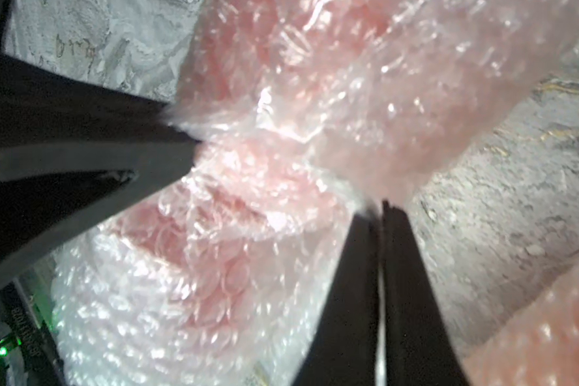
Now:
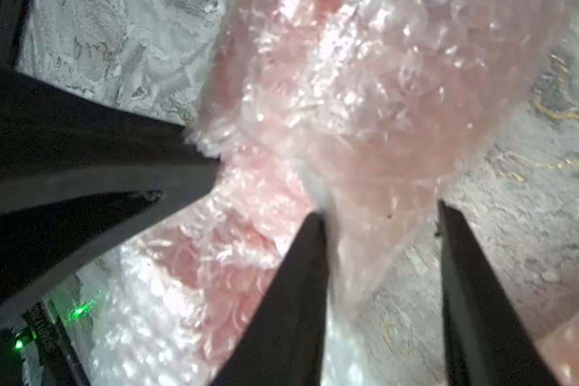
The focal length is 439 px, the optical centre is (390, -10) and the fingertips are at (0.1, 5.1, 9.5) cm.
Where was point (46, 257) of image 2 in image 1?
[3, 245]
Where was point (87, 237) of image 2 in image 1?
[49, 221]
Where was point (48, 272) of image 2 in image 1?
[5, 260]
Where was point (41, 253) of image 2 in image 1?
out of view
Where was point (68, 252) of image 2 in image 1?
[27, 239]
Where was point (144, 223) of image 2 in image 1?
[116, 205]
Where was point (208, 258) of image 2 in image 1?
[196, 236]
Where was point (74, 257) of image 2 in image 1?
[35, 244]
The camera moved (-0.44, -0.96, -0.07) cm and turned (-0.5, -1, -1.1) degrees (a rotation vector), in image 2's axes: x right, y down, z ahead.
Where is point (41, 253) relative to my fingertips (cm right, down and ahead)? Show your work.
Match in image 1: out of view, so can't triangulate
Depth by eye ≈ 11.6 cm
Right of the camera ≈ -9.2 cm
Down from the camera ≈ 6.5 cm
Offset = (right, down, depth) - fingertips = (-9.2, 6.5, 11.6) - (0.1, 5.1, 9.5) = (-9.3, 1.4, 2.1) cm
Between the fingers? no
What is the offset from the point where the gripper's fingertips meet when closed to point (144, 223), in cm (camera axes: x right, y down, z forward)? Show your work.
Match in image 1: (116, 205)
Lens distortion: small
With the camera's turn undone = (116, 205) rotated by (0.5, 1, 1.1) degrees = (124, 193)
Shift in y = 193 - 223 = -30 px
Pixels from centre = 193 - (-10) = 203 px
Depth = (focal length × move down - pixels from centre × move ahead) / shift = (439 × (-0.96) - 203 × (-0.07)) / (-30) = (-421.44 - (-14.21)) / (-30) = -407.23 / (-30) = 13.6 cm
Right of the camera ≈ -7.6 cm
Down from the camera ≈ 6.8 cm
Offset = (right, down, depth) - fingertips = (-7.6, 6.8, 13.6) - (0.1, 5.1, 9.5) = (-7.7, 1.7, 4.1) cm
Between the fingers? no
